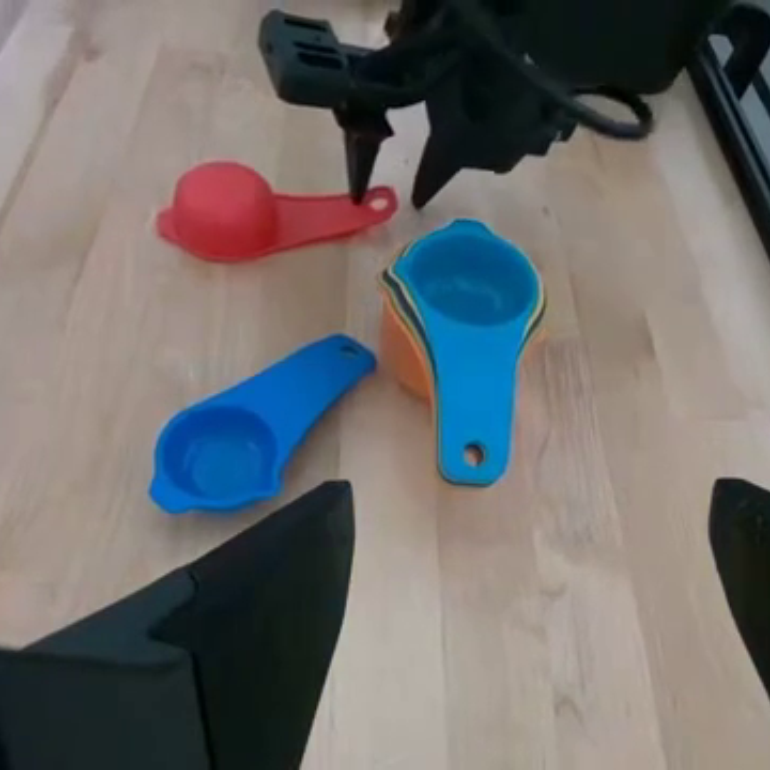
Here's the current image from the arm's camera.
Q: I need the length of the medium blue measuring cup.
A. 11 centimeters
B. 7 centimeters
A: A
Q: The medium blue measuring cup is how far from the camera?
A. 15 centimeters
B. 32 centimeters
A: B
